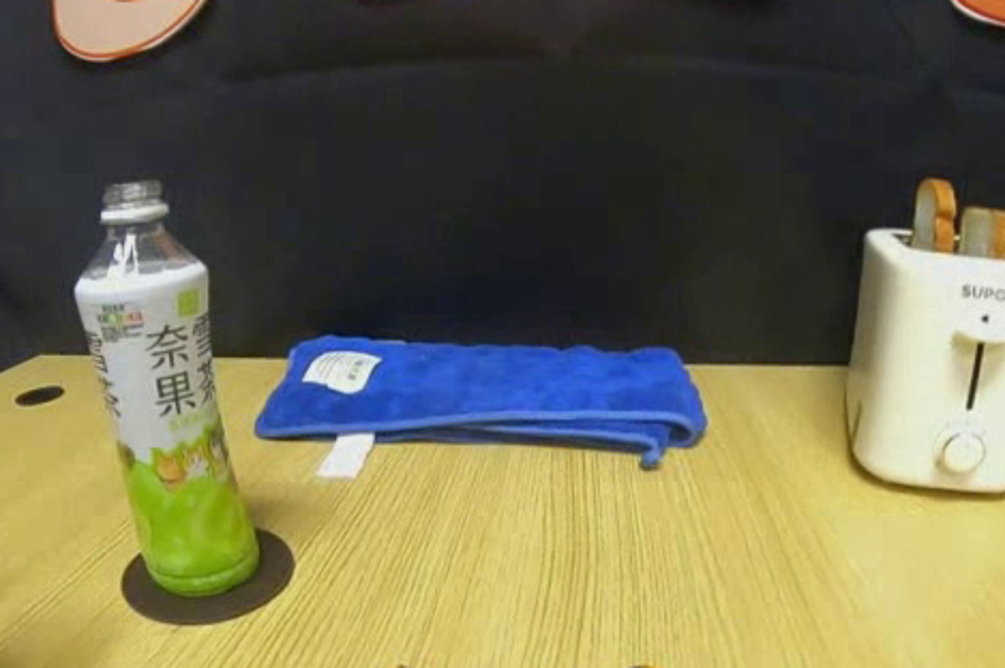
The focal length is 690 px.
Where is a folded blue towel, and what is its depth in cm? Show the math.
Position in the image: (483, 388)
Edge pixels: (271, 395), (704, 409)
Size in pixels = √((704 − 271)² + (409 − 395)²) = 433 px
Actual size ≈ 34.2 cm
Depth = focal length × actual size ÷ size in pixels = 690 × 34.2 ÷ 433 = 54.5 cm
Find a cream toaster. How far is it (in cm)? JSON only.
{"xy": [958, 352], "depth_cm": 34.4}
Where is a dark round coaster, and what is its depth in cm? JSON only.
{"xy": [264, 579], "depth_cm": 31.6}
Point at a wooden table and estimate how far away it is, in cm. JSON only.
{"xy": [763, 596], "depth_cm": 29.5}
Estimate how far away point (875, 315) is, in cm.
40.8
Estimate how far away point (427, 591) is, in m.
0.312
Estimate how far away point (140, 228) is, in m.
0.241
